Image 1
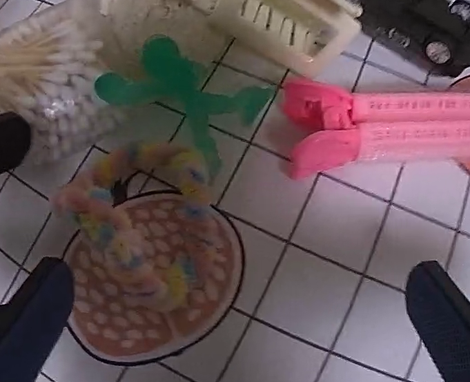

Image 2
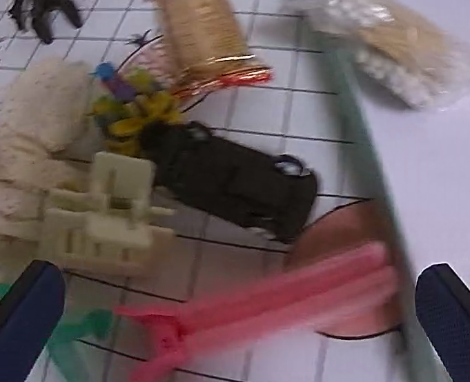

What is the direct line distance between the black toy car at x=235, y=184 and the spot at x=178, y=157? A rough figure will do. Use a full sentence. Measured point to point, the black toy car at x=235, y=184 and the spot at x=178, y=157 are 29 mm apart.
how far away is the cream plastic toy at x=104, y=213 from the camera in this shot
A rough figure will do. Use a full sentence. The estimated depth of the cream plastic toy at x=104, y=213 from the camera is 142 mm.
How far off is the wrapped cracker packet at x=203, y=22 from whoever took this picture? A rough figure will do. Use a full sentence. Relative to the camera, the wrapped cracker packet at x=203, y=22 sits at a depth of 213 mm.
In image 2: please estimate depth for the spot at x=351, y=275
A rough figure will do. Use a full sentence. Relative to the camera, the spot at x=351, y=275 sits at a depth of 152 mm.
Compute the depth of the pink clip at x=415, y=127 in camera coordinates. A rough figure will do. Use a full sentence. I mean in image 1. The camera sees the pink clip at x=415, y=127 at a depth of 134 mm.
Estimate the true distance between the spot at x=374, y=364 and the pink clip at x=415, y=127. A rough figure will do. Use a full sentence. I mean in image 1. The distance of the spot at x=374, y=364 from the pink clip at x=415, y=127 is about 82 mm.
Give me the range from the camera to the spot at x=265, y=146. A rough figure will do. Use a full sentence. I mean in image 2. The distance between the lens and the spot at x=265, y=146 is 205 mm.
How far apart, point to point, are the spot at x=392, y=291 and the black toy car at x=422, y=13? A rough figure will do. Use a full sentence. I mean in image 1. The segment joining the spot at x=392, y=291 and the black toy car at x=422, y=13 has a length of 109 mm.
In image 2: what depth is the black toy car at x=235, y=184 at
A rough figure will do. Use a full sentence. The z-distance from the camera to the black toy car at x=235, y=184 is 169 mm.
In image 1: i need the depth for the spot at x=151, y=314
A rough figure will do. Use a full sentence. The distance from the camera to the spot at x=151, y=314 comes out to 141 mm.
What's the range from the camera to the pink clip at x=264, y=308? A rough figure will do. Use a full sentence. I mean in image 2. Looking through the camera, the pink clip at x=264, y=308 is about 150 mm away.
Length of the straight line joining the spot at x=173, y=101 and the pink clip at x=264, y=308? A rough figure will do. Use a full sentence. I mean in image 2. The pink clip at x=264, y=308 lies at a distance from the spot at x=173, y=101 of about 100 mm.
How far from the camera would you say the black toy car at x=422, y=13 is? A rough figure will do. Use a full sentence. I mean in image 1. Along the camera's viewing axis, the black toy car at x=422, y=13 is 149 mm out.
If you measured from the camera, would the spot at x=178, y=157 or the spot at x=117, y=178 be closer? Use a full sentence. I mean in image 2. Between the spot at x=178, y=157 and the spot at x=117, y=178, the one that comes first in depth is the spot at x=117, y=178.
